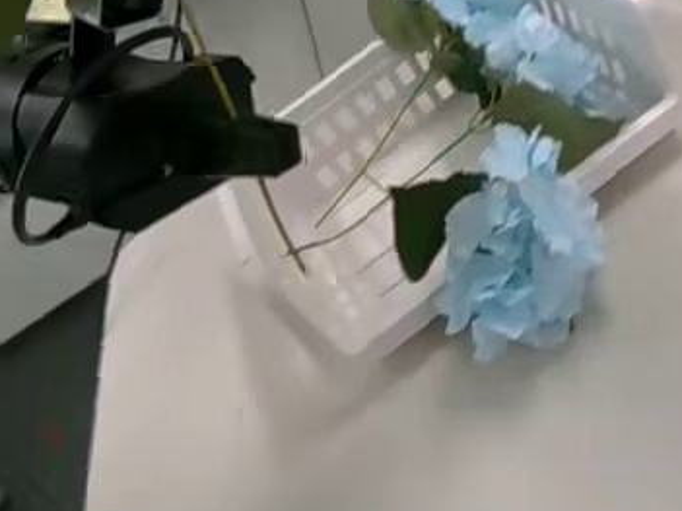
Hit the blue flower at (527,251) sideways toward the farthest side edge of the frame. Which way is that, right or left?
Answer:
left
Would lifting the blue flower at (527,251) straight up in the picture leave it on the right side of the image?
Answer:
yes
